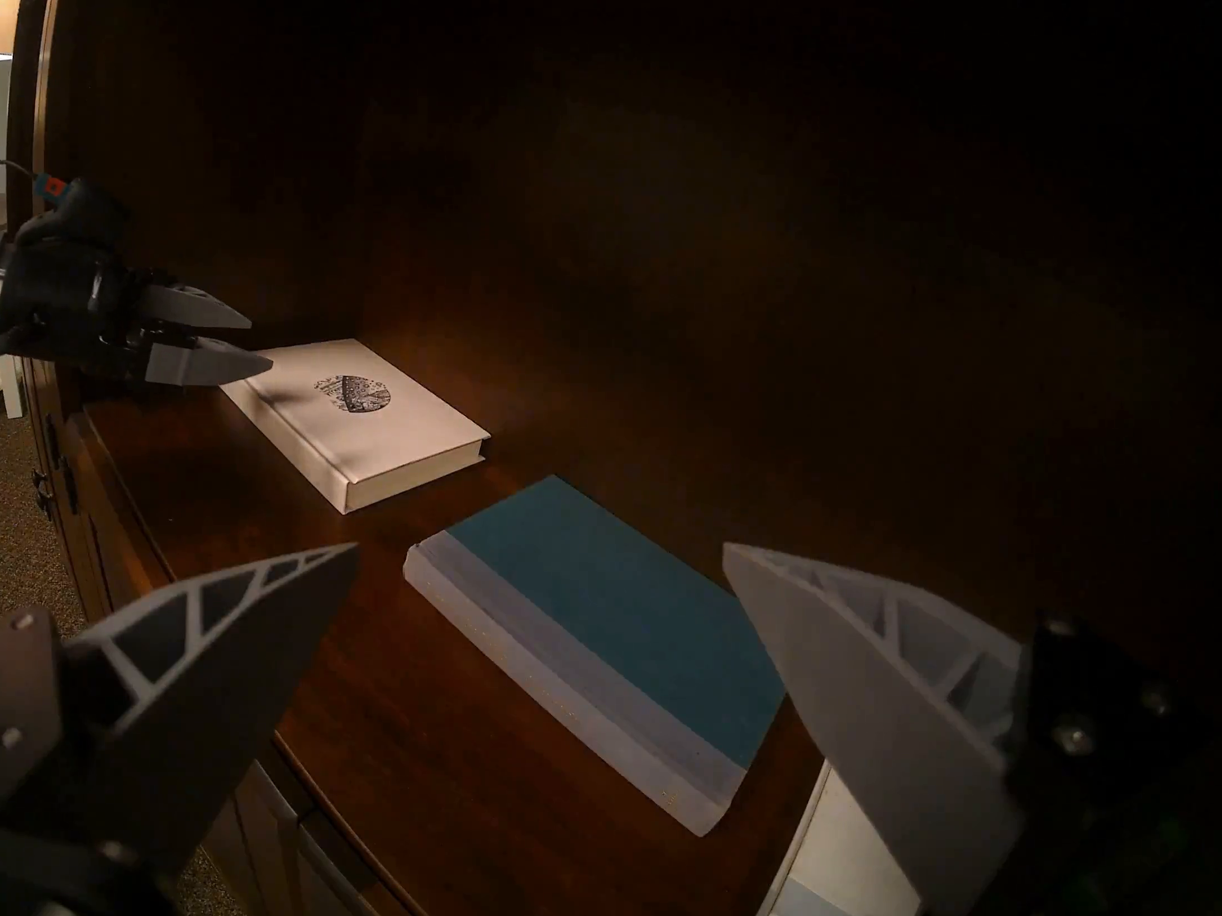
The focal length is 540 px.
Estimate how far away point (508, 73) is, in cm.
42.3
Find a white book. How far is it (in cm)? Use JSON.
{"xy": [365, 434], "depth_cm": 46.4}
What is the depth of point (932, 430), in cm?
29.5
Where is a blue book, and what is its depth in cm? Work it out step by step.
Position in the image: (628, 646)
Opposite edges: (474, 515), (756, 751)
Apparent size = sqrt((756 - 474)^2 + (751 - 515)^2) = 368 px
Actual size ≈ 23.7 cm
Distance = focal length * actual size / apparent size = 540 * 23.7 / 368 = 34.8 cm
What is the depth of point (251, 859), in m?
0.34
